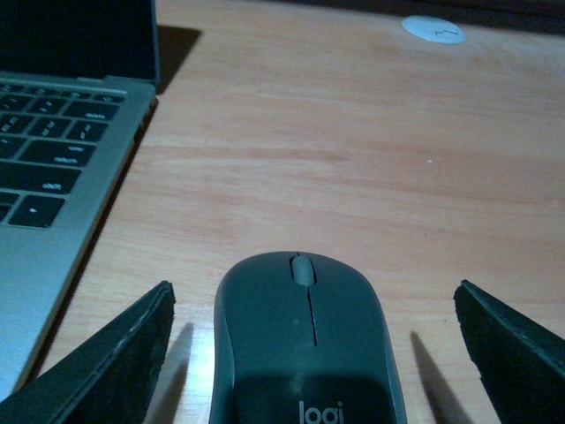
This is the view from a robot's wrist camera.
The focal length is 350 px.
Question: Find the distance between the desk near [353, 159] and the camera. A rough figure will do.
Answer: 9 inches

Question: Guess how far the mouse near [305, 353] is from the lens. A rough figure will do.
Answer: 4 inches

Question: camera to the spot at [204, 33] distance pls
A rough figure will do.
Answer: 13 inches

